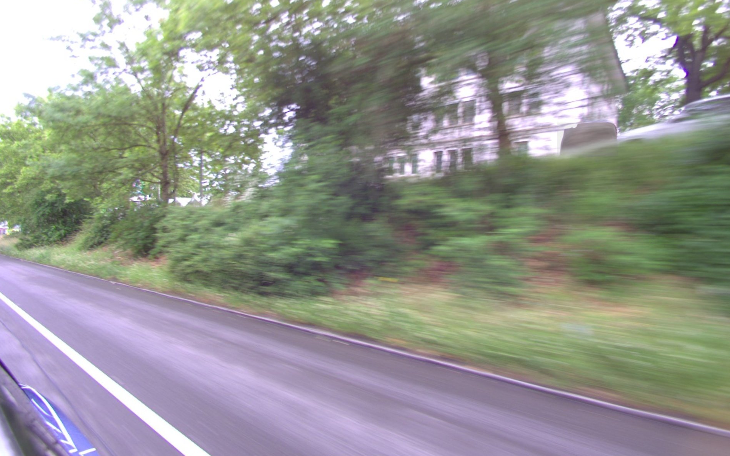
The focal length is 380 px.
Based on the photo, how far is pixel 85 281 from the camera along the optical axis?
47.1ft

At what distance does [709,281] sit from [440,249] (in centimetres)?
382

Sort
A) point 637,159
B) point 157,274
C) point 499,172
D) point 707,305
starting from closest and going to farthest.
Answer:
point 707,305 → point 499,172 → point 637,159 → point 157,274

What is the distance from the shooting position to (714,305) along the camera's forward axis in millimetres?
4978

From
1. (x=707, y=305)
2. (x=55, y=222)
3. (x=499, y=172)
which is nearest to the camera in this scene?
(x=707, y=305)

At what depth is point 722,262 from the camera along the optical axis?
213 inches

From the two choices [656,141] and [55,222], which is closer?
[656,141]

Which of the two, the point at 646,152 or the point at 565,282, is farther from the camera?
the point at 646,152

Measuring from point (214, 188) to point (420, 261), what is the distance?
40469mm

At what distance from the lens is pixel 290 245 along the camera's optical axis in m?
7.98

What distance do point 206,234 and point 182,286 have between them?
5.18 feet

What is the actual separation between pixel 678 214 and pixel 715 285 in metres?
1.30

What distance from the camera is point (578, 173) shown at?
940 cm

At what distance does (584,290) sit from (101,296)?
1137cm

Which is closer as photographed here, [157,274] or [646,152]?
[646,152]

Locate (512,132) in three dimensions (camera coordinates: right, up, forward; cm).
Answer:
(307, 194, 803)

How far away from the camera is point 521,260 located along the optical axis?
6.09 m

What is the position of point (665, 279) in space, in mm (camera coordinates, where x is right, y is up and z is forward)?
(4421, -738, 5693)

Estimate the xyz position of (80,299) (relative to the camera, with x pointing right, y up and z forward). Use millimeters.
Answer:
(-7071, -1738, 9454)

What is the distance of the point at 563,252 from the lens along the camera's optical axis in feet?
23.5

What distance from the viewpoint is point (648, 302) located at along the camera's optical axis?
5256mm

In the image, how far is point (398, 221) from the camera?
1052 centimetres

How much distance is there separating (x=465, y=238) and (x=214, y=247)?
248 inches
